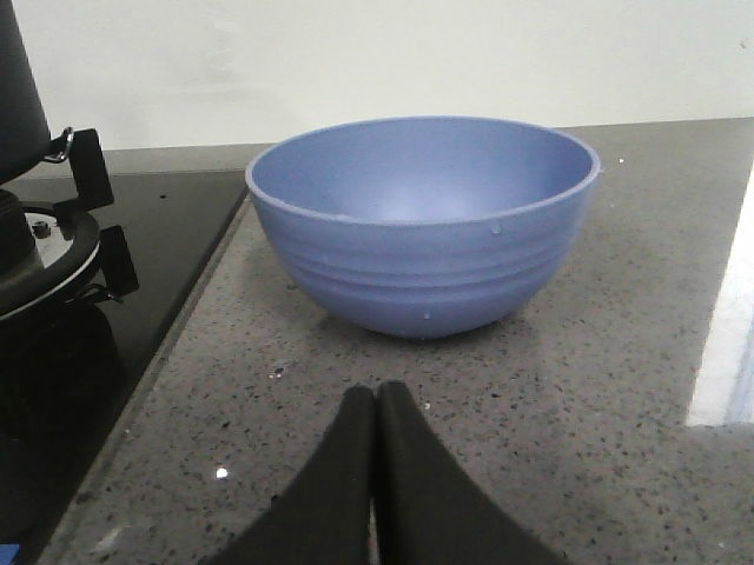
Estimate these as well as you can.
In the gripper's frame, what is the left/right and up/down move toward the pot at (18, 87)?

6.9 in to the left / 2.2 in up.

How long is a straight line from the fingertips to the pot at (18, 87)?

10.7 in.

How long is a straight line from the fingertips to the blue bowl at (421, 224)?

3.3 in.

